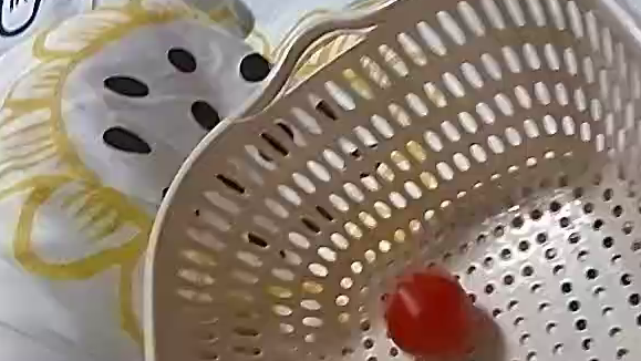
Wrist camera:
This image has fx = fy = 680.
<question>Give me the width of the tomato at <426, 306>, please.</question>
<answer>28 mm</answer>
